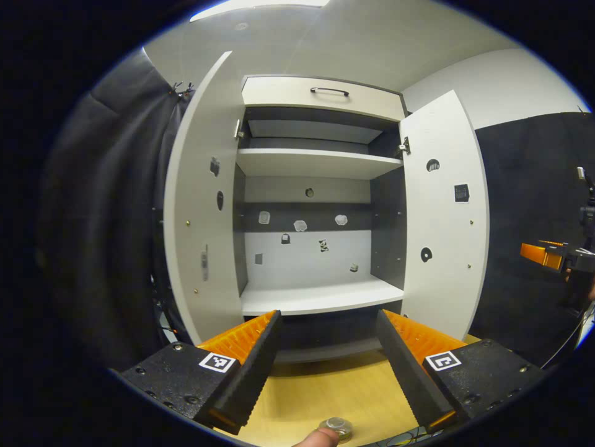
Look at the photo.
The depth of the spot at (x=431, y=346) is 7 centimeters.
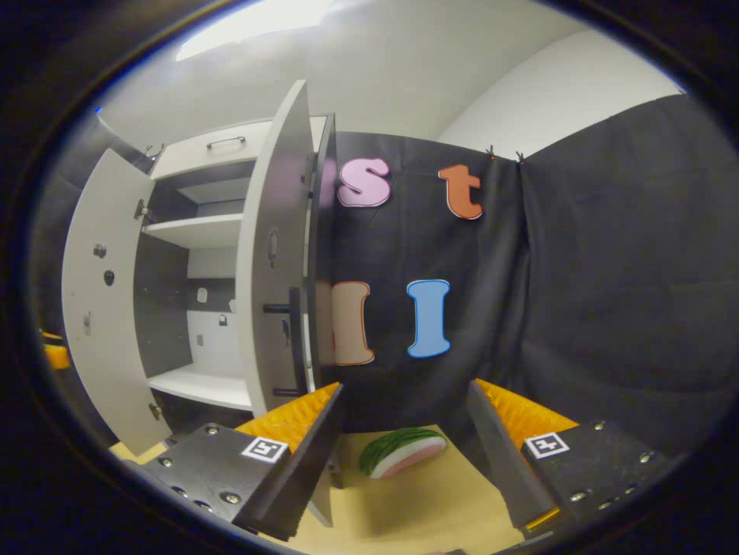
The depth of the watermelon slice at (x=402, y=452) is 55 centimeters.
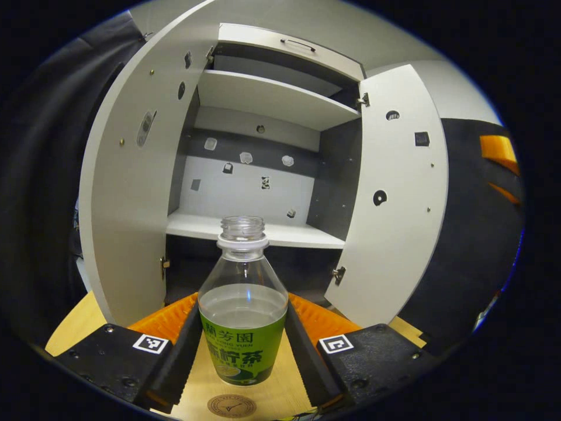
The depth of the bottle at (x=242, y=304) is 10 centimeters.
